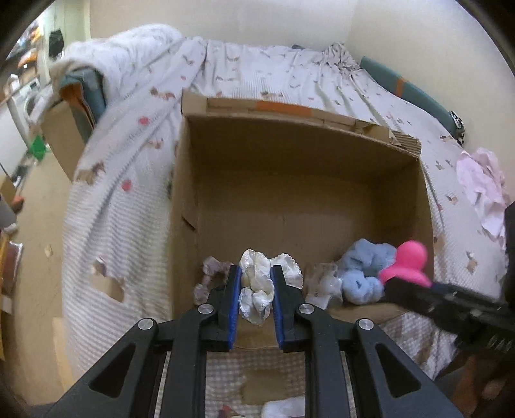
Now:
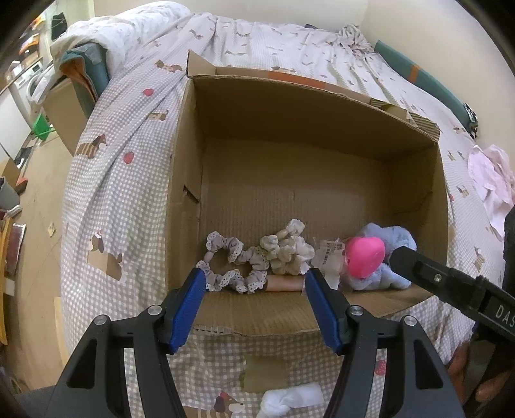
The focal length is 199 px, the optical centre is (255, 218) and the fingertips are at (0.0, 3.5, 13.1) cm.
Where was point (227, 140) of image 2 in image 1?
[220, 171]
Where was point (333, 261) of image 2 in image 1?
[326, 281]
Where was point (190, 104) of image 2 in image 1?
[185, 140]
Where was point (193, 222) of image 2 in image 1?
[191, 248]
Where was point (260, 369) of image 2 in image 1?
[259, 381]
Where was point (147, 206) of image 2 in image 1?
[146, 233]
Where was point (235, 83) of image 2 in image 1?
[227, 121]
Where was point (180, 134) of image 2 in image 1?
[178, 167]
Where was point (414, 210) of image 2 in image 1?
[400, 226]
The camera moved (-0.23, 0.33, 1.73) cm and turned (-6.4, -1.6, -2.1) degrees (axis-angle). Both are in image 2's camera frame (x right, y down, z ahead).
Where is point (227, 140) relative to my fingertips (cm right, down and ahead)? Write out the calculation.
In image 1: (220, 171)
Lens distortion: small
Corrected for the turn = (220, 171) rotated by (6.4, 1.6, 2.1) degrees = (227, 146)
Disparity in y = 146 - 140 = 6 px, too small to triangulate
Depth ≈ 22.1 cm
Right of the camera ≈ -3.3 cm
Down from the camera ≈ -9.2 cm
Offset = (right, down, depth) - fingertips = (-3.3, -9.2, 22.1) - (0.0, 3.5, 13.1) = (-3.3, -12.7, 9.0) cm
Between the fingers? no
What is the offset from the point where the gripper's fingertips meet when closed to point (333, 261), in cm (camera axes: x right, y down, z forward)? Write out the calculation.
In image 1: (326, 281)
Lens distortion: small
Corrected for the turn = (326, 281) rotated by (6.4, 1.6, 2.1) degrees = (328, 260)
Disparity in x = 328 - 333 = -5 px, too small to triangulate
Depth ≈ 18.8 cm
Right of the camera ≈ 8.0 cm
Down from the camera ≈ 4.4 cm
Offset = (right, down, depth) - fingertips = (8.0, 4.4, 18.8) - (0.0, 3.5, 13.1) = (8.0, 0.9, 5.7) cm
Between the fingers? no
